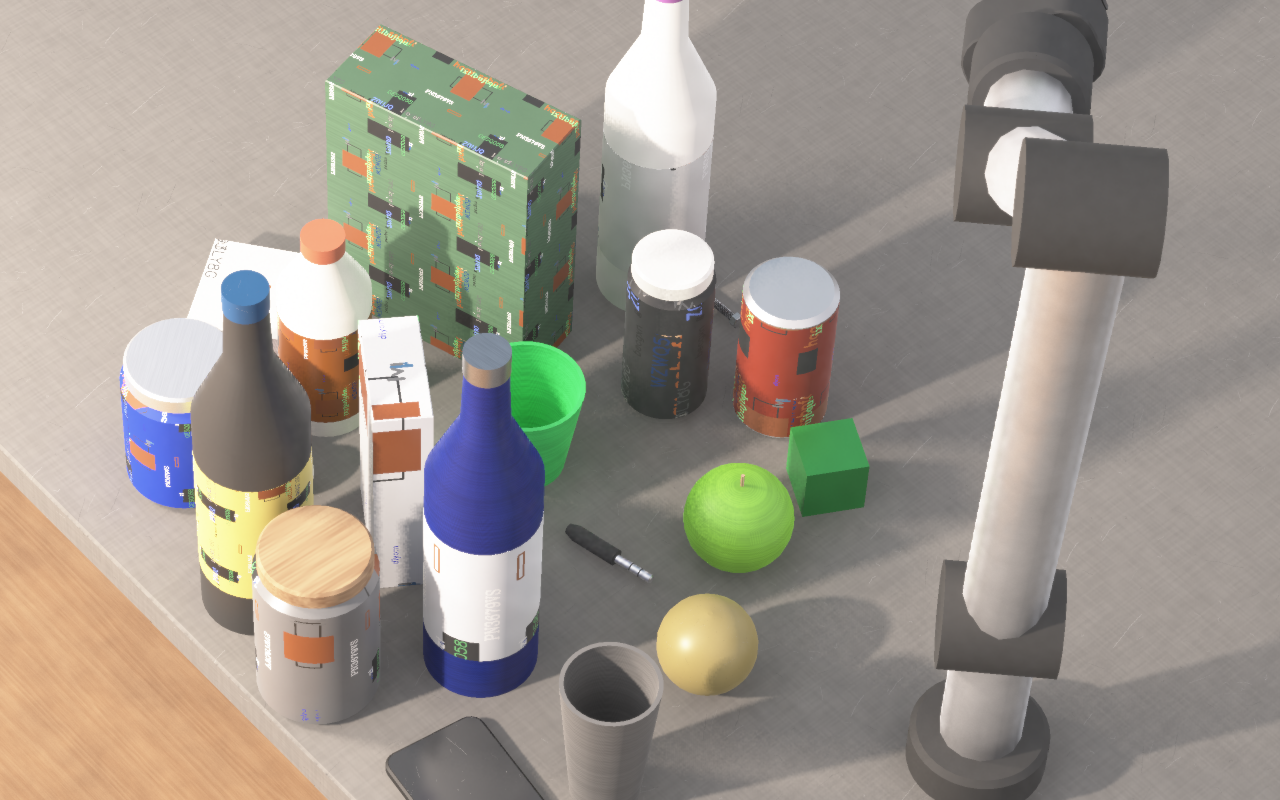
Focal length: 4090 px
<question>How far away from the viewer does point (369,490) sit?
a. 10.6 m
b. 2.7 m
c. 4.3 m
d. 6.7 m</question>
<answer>b</answer>
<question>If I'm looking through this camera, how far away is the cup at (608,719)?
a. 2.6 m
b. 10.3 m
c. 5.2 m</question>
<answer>a</answer>
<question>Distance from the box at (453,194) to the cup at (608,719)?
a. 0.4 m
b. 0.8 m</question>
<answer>a</answer>
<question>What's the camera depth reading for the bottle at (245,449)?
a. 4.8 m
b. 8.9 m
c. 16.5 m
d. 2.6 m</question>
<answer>d</answer>
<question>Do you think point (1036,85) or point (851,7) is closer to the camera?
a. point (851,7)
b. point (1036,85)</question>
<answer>b</answer>
